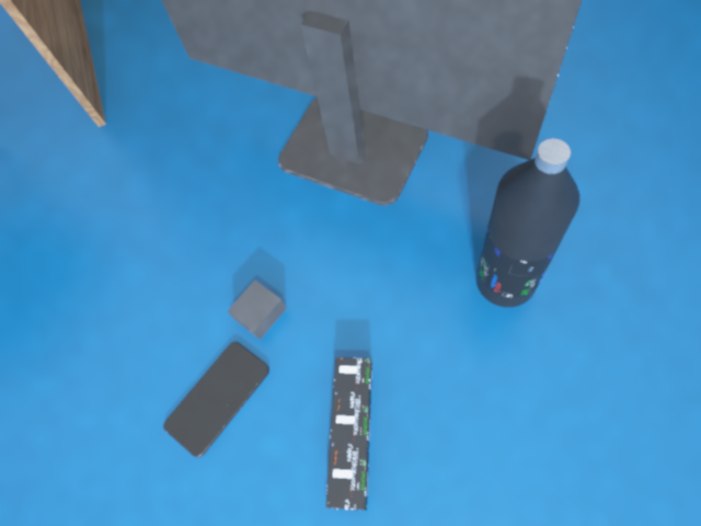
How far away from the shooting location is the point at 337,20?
0.684 meters

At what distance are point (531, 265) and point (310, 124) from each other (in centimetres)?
47.8

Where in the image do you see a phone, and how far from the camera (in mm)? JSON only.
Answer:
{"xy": [216, 399], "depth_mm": 776}

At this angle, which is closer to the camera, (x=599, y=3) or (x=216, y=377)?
(x=216, y=377)

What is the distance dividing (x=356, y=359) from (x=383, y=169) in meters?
0.328

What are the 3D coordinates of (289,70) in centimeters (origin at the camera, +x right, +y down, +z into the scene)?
(-9.0, -28.5, 82.4)

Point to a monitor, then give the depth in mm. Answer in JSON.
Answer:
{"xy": [389, 72], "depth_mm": 734}

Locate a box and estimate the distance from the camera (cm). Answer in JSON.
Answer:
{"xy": [349, 435], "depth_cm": 71.0}

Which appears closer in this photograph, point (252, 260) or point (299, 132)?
point (252, 260)

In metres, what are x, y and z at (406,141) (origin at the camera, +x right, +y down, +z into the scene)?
(0.094, -0.202, 0.926)

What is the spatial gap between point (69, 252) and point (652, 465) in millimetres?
908

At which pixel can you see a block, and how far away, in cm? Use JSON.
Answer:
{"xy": [257, 309], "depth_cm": 79.6}

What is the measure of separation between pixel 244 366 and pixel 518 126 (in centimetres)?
49.5

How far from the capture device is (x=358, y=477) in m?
0.687

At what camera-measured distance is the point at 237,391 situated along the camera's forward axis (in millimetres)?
777

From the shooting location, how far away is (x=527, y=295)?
2.513ft

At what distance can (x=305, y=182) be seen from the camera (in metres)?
0.925

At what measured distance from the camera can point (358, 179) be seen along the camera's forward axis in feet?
2.968

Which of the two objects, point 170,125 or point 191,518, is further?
point 170,125

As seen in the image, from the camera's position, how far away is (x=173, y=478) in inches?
29.32

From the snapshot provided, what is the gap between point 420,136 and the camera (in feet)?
3.045
